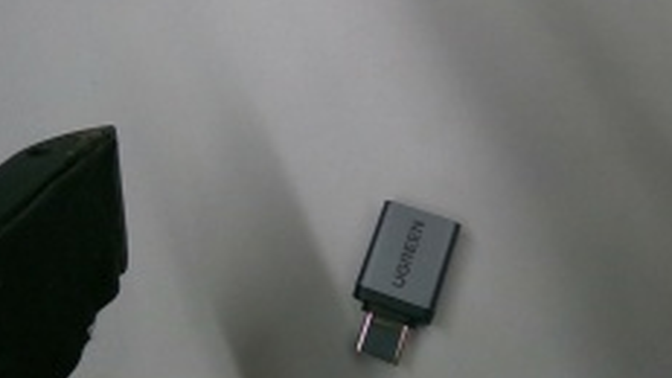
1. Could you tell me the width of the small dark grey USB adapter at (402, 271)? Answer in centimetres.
approx. 1.4 centimetres
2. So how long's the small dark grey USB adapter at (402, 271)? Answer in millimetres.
approx. 25 millimetres
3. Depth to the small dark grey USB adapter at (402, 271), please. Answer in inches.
approx. 4.3 inches
